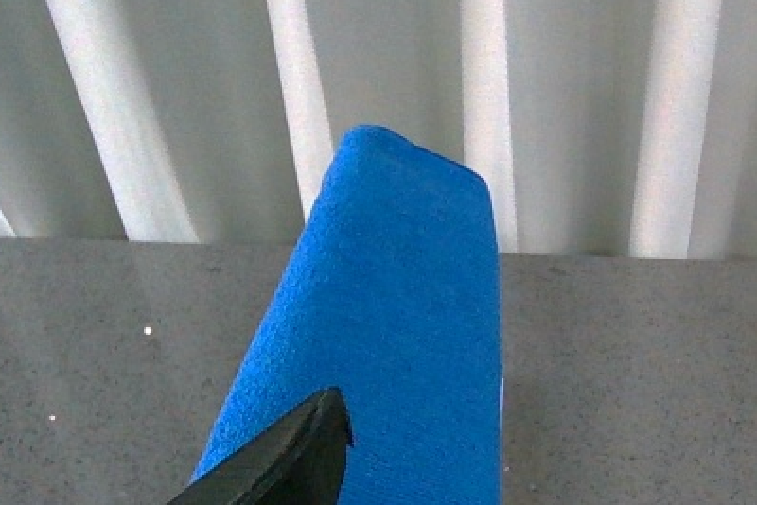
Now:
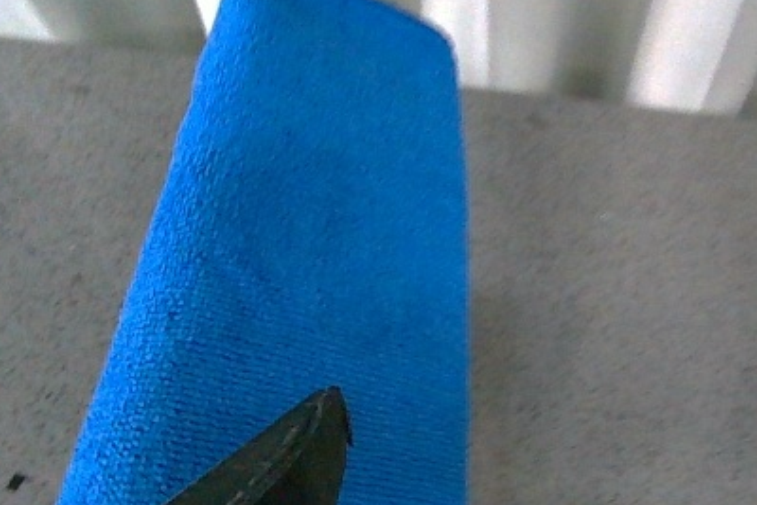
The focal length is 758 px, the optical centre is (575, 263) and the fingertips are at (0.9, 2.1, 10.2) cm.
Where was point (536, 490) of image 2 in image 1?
out of view
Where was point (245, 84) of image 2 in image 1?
[346, 197]
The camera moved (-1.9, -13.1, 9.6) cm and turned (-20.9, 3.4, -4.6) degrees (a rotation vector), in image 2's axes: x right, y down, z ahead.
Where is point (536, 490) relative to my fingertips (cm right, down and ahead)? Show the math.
Match in image 1: out of view, so can't triangulate
Depth by eye: about 35.4 cm
Right of the camera = (x - centre x) * depth / focal length = (536 - 575) * 35.4 / 758 = -1.8 cm
Down from the camera = (y - centre y) * depth / focal length = (490 - 263) * 35.4 / 758 = 10.6 cm
From the fingertips = (right, down, depth) - fingertips = (-1.8, 10.6, 35.4) - (0.9, 2.1, 10.2) = (-2.7, 8.5, 25.2) cm
Is that point where the fingertips would close? no
